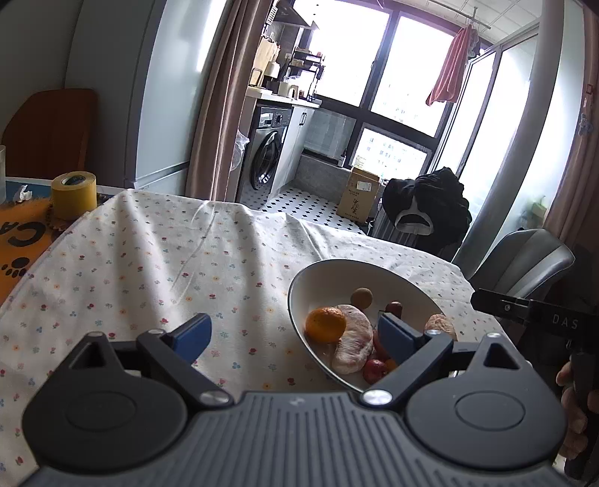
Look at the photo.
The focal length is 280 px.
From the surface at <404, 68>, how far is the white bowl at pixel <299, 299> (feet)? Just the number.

9.2

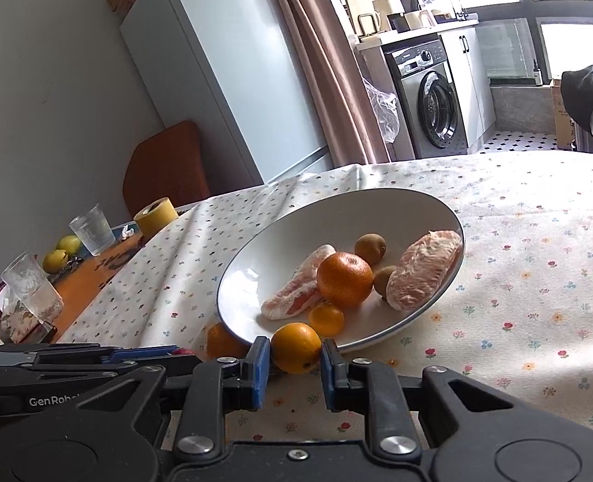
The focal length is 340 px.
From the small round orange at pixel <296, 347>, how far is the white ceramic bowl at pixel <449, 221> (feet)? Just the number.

0.6

